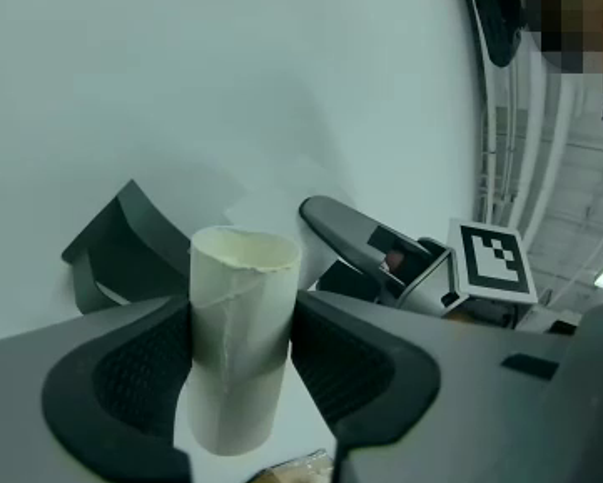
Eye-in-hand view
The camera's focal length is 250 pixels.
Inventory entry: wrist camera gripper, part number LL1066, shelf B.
- distance from camera to the empty cardboard tube at (239, 328)? Roughly is fine. Use a full sentence.
- The camera is 8 centimeters from the empty cardboard tube at (239, 328).
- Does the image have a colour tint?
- Yes, the whole image has a cool green-blue tint.
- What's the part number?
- LL1066
- I'd like the distance from the camera to pixel (171, 104). Roughly is fine. Tell me briefly.
- Close to 18 centimeters.
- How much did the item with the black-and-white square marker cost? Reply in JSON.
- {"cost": null, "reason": "can't tell from the photo"}
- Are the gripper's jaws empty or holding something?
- Holding something
